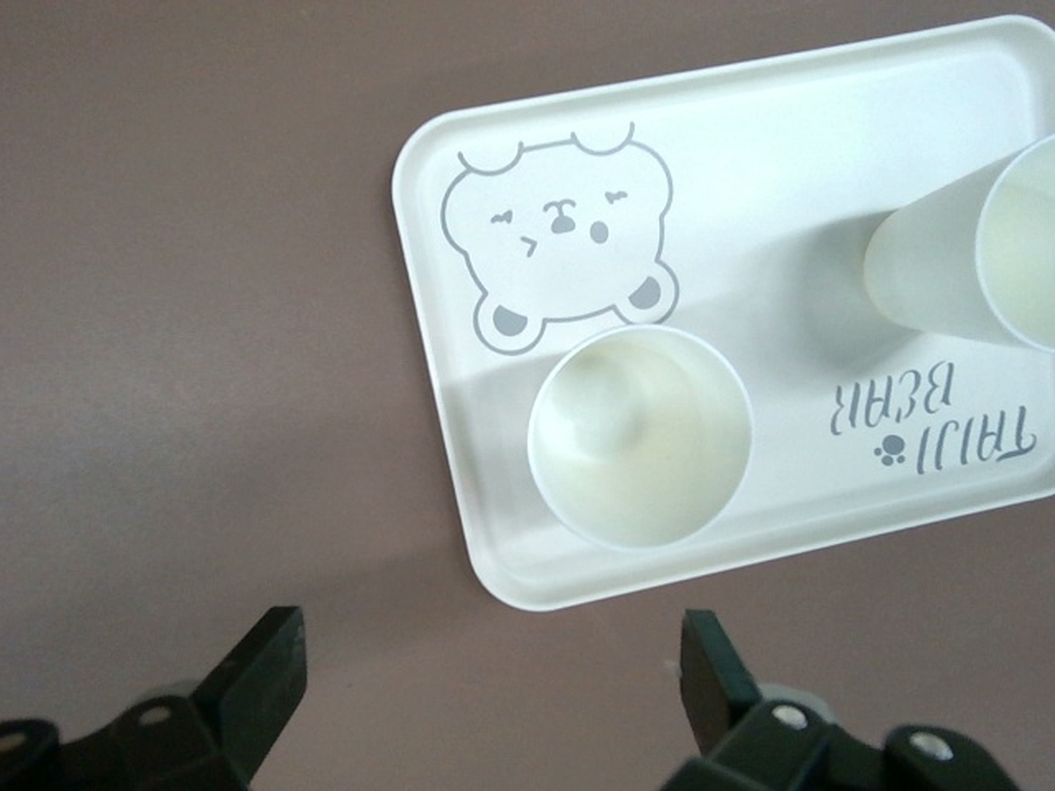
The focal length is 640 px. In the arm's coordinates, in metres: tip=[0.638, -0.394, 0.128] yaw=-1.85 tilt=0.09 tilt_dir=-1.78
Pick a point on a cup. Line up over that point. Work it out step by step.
Cup: at (638, 427)
Going straight down, the gripper lands at: (486, 515)
Gap right in the image ≈ 0.071 m
Gap up in the image ≈ 0.038 m
Image right, in the arm's axes = (cos(yaw), sin(yaw)) = (cos(-1.85), sin(-1.85)) = (-0.276, -0.961)
Image up, in the arm's axes = (-sin(yaw), cos(yaw)) = (0.961, -0.276)
Move = gap right × image right + gap up × image up = 0.071 × (-0.276, -0.961) + 0.038 × (0.961, -0.276) = (0.017, -0.079) m
Goal = tip + move = (0.638, -0.394) + (0.017, -0.079) = (0.655, -0.473) m
Distance to move = √(0.017² + (-0.079)²) = 0.081 m
Lined up already (within 0.02 m)? 0.081 ≥ 0.02, so no
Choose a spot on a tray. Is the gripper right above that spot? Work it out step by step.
Tray: at (709, 201)
Going straight down, the gripper lands at: (486, 515)
Gap right in the image ≈ 0.104 m
Gap up in the image ≈ 0.140 m
Image right, in the arm's axes = (cos(yaw), sin(yaw)) = (cos(-1.85), sin(-1.85)) = (-0.276, -0.961)
Image up, in the arm's axes = (-sin(yaw), cos(yaw)) = (0.961, -0.276)
Move = gap right × image right + gap up × image up = 0.104 × (-0.276, -0.961) + 0.140 × (0.961, -0.276) = (0.106, -0.139) m
Goal = tip + move = (0.638, -0.394) + (0.106, -0.139) = (0.744, -0.533) m
Distance to move = √(0.106² + (-0.139)²) = 0.175 m
Lined up (within 0.02 m)? 0.175 ≥ 0.02, so no
